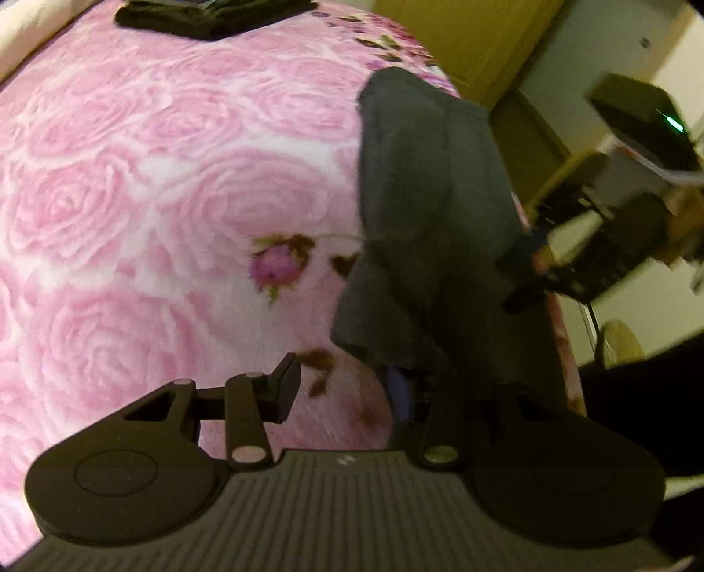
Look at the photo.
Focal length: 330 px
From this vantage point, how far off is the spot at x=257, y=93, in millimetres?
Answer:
Roughly 274 millimetres.
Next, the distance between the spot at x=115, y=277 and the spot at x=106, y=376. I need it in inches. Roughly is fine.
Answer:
Roughly 2 inches.
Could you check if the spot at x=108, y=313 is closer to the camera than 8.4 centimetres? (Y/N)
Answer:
N.
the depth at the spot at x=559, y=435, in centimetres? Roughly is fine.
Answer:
Roughly 6 centimetres.
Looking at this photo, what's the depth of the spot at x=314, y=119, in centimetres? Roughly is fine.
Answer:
Roughly 28 centimetres.
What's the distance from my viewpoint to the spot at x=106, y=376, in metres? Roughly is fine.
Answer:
Roughly 0.13 metres.
